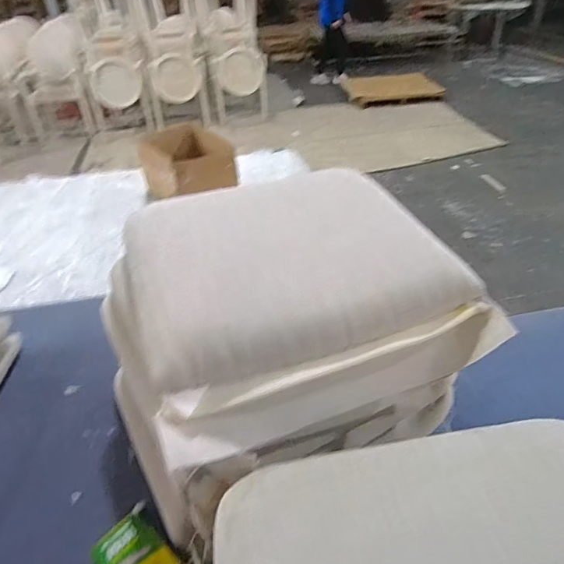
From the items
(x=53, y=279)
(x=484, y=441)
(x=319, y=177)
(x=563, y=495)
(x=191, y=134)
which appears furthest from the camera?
(x=191, y=134)

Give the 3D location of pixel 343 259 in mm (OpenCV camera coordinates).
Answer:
(84, -32, 589)

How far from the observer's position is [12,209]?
1897 mm

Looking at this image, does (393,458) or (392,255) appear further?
(392,255)

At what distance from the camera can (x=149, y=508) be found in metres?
0.670

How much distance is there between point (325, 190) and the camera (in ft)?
2.251

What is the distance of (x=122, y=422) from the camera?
0.802 meters

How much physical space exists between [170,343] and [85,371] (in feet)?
1.752

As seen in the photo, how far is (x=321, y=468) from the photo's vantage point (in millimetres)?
465

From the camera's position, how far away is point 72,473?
0.743 metres

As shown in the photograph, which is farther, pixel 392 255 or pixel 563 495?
pixel 392 255

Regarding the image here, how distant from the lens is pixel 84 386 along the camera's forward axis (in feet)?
2.915

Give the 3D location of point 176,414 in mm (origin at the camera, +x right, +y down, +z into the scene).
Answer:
(-112, 141, 466)

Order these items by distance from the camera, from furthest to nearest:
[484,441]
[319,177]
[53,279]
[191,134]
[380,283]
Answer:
[191,134] > [53,279] > [319,177] > [380,283] > [484,441]

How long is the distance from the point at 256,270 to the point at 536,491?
392mm

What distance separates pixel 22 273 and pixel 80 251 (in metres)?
0.209

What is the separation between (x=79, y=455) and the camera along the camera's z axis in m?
0.769

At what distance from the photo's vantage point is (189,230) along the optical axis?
2.097 feet

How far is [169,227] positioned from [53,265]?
112.2 cm

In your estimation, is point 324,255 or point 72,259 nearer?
point 324,255

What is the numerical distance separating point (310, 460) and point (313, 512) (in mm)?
58

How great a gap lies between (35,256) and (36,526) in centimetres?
117.0

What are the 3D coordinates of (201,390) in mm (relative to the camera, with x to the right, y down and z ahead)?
(-88, 119, 481)
